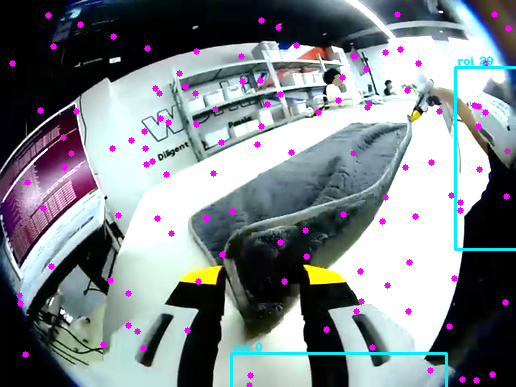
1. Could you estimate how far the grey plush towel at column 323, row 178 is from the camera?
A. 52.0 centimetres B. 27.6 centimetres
B
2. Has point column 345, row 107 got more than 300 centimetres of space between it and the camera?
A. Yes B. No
B
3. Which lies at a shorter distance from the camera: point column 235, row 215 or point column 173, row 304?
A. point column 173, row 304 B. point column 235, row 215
A
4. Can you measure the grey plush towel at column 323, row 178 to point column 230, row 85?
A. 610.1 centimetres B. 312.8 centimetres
B
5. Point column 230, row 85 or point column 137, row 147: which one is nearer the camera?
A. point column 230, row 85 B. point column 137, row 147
B
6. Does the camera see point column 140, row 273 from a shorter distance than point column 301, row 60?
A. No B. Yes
B
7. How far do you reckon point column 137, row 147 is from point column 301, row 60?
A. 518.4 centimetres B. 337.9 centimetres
B
